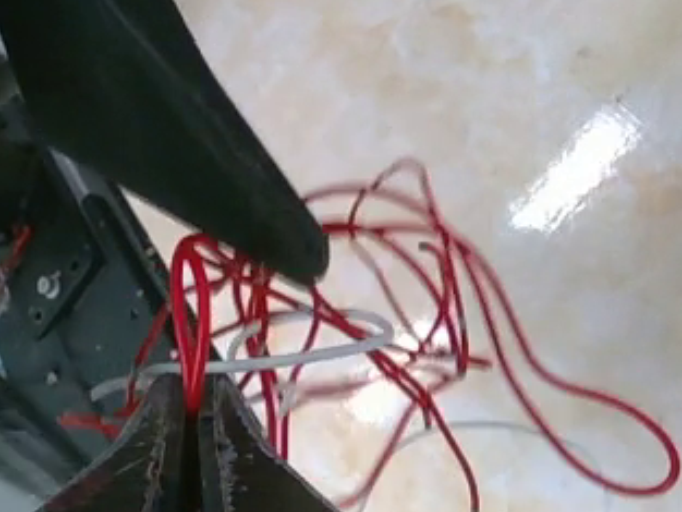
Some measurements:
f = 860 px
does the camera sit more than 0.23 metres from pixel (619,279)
Yes
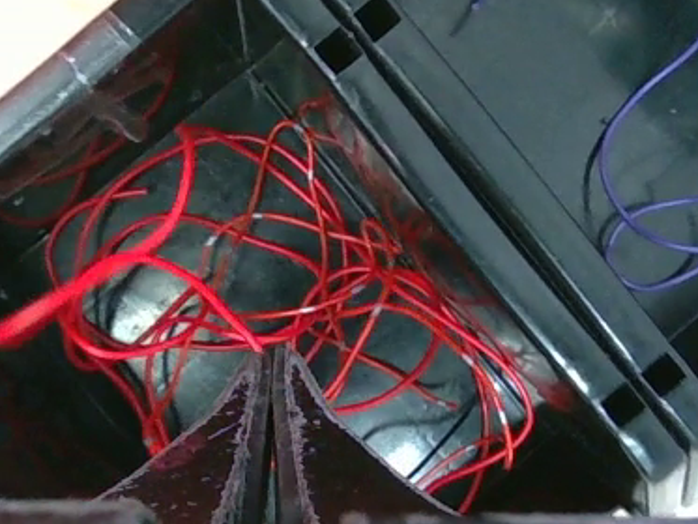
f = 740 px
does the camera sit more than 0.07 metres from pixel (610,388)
Yes
